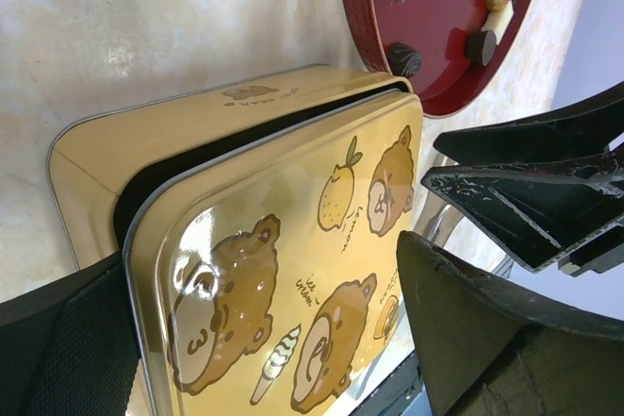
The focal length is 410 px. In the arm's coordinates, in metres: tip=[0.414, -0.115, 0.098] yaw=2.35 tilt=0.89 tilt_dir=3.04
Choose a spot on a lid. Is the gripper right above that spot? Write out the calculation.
Lid: pixel (261, 243)
Spot straight below the gripper: (276, 241)
Gap right in the image: about -0.008 m
Gap up in the image: about 0.002 m
Image right, in the arm's axes = (cos(yaw), sin(yaw)) = (cos(2.35), sin(2.35)) = (-0.703, 0.711)
Image up, in the arm's axes = (-sin(yaw), cos(yaw)) = (-0.711, -0.703)
Move = gap right * image right + gap up * image up = -0.008 * (-0.703, 0.711) + 0.002 * (-0.711, -0.703) = (0.004, -0.007) m
Target = tip + move = (0.414, -0.115) + (0.004, -0.007) = (0.418, -0.122) m
Distance to move = sqrt(0.004^2 + (-0.007)^2) = 0.008 m
Lined up (within 0.02 m)? 0.008 < 0.02, so yes
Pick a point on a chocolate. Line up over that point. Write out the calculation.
Chocolate: pixel (481, 45)
Spot straight below the gripper: (276, 241)
Gap right in the image: about 0.316 m
Gap up in the image: about 0.066 m
Image right, in the arm's axes = (cos(yaw), sin(yaw)) = (cos(2.35), sin(2.35)) = (-0.703, 0.711)
Image up, in the arm's axes = (-sin(yaw), cos(yaw)) = (-0.711, -0.703)
Move = gap right * image right + gap up * image up = 0.316 * (-0.703, 0.711) + 0.066 * (-0.711, -0.703) = (-0.269, 0.178) m
Target = tip + move = (0.414, -0.115) + (-0.269, 0.178) = (0.145, 0.063) m
Distance to move = sqrt((-0.269)^2 + 0.178^2) = 0.323 m
Lined up already (within 0.02 m)? 0.323 >= 0.02, so no
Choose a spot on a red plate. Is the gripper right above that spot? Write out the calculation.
Red plate: pixel (431, 22)
Spot straight below the gripper: (276, 241)
Gap right in the image: about 0.242 m
Gap up in the image: about 0.083 m
Image right, in the arm's axes = (cos(yaw), sin(yaw)) = (cos(2.35), sin(2.35)) = (-0.703, 0.711)
Image up, in the arm's axes = (-sin(yaw), cos(yaw)) = (-0.711, -0.703)
Move = gap right * image right + gap up * image up = 0.242 * (-0.703, 0.711) + 0.083 * (-0.711, -0.703) = (-0.229, 0.114) m
Target = tip + move = (0.414, -0.115) + (-0.229, 0.114) = (0.185, -0.001) m
Distance to move = sqrt((-0.229)^2 + 0.114^2) = 0.256 m
Lined up (within 0.02 m)? 0.256 >= 0.02, so no
